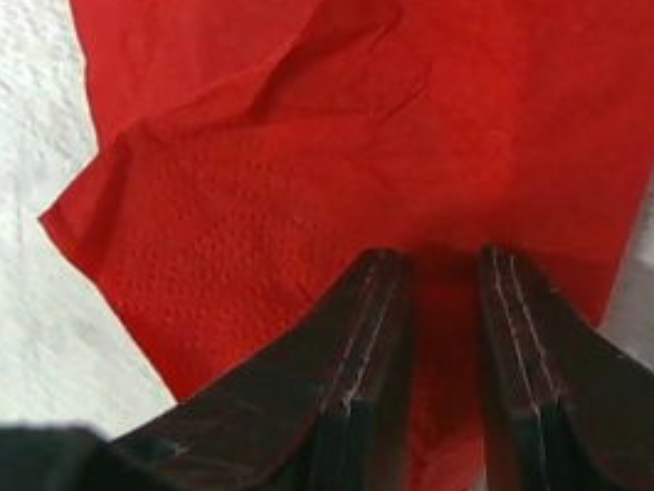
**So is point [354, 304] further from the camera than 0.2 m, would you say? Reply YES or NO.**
NO

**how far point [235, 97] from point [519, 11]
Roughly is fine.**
0.05 m

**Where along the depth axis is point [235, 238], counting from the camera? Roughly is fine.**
0.16 m

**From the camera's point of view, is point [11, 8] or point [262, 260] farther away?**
point [11, 8]

